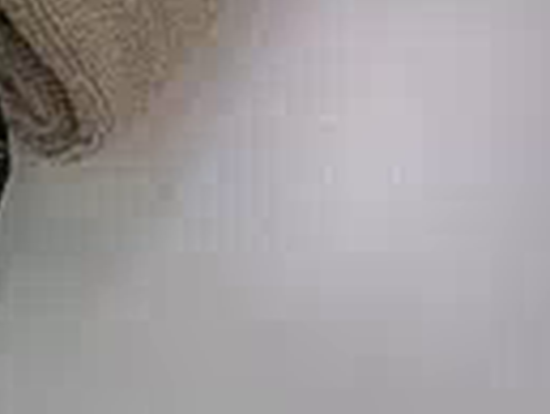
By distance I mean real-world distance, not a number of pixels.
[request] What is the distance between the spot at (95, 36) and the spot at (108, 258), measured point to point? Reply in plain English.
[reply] Approximately 5.7 centimeters.
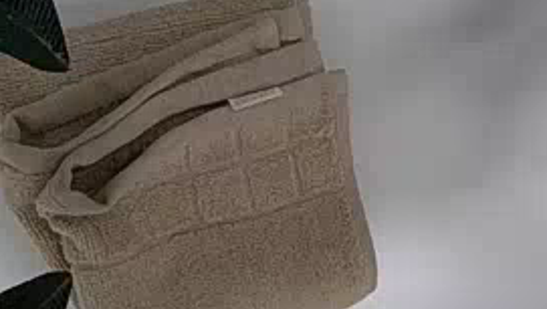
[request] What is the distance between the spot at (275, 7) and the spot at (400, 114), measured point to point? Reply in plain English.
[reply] Approximately 12.7 centimeters.
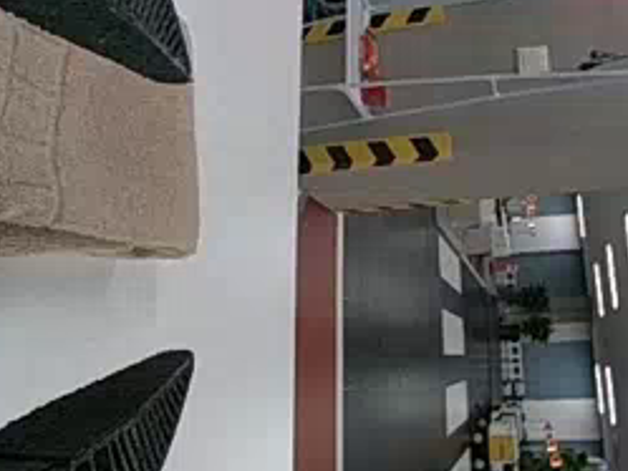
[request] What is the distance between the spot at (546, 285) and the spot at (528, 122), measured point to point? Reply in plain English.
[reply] Approximately 1077.1 centimeters.
